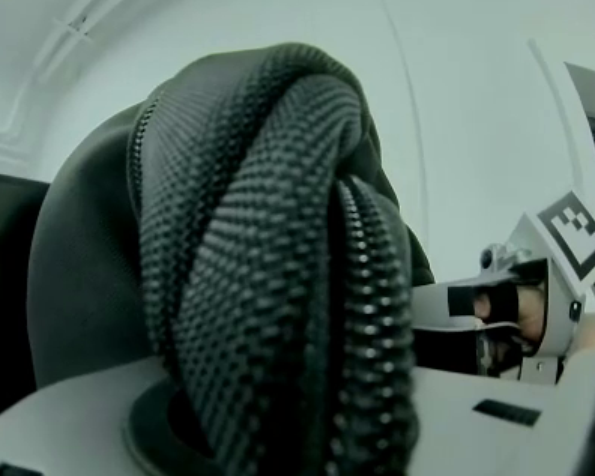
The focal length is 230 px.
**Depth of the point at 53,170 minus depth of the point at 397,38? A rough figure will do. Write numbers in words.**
twenty-three inches

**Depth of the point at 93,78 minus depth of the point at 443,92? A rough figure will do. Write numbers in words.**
twenty-three inches

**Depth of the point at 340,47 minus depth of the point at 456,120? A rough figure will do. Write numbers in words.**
four inches

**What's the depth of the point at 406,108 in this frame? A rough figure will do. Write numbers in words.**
twenty-three inches

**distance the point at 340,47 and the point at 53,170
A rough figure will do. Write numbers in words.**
eighty-eight inches

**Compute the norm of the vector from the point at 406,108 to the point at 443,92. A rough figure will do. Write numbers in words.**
five inches

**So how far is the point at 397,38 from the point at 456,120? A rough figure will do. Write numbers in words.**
fourteen inches

